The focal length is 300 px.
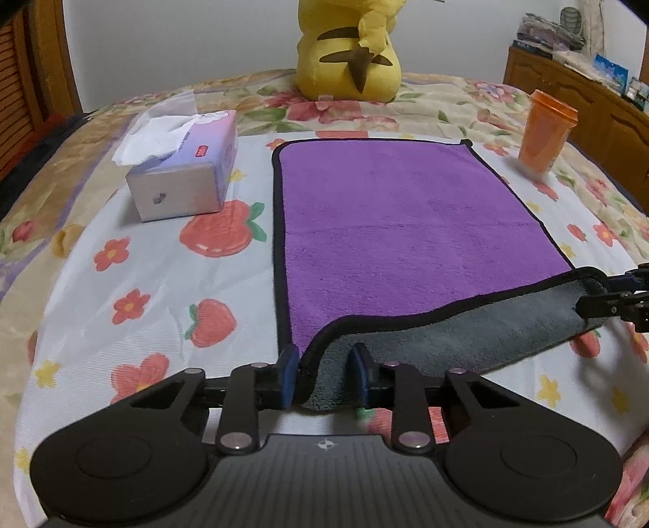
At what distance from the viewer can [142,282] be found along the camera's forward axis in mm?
210

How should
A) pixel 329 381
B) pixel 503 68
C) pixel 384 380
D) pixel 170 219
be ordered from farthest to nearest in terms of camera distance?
pixel 503 68
pixel 170 219
pixel 329 381
pixel 384 380

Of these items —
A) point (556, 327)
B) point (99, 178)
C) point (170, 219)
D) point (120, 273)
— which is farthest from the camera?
point (99, 178)

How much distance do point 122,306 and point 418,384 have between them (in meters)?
0.214

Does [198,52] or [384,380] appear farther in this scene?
[198,52]

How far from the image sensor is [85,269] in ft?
0.704

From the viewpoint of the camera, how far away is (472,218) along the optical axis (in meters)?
0.275

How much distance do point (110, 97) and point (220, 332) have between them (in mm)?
1806

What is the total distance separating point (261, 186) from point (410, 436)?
28.8 cm

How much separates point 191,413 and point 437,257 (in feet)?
0.702

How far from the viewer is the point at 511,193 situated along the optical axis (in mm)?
320

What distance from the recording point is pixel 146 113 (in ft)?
0.815

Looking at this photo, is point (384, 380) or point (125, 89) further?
point (125, 89)

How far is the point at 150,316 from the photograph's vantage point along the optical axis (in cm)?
19.0

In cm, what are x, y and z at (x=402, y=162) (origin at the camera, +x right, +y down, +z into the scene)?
(8.9, -14.4, 33.9)

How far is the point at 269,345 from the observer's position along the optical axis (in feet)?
0.599

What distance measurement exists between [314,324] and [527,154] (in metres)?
0.416

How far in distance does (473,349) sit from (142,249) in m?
0.275

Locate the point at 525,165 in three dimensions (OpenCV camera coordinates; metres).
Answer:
(0.304, -0.178, 0.367)

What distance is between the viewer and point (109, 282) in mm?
208

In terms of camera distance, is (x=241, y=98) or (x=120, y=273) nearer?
(x=120, y=273)

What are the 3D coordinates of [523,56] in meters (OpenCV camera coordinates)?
(1.147, -1.325, 1.115)

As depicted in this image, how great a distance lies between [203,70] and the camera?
1.178 metres
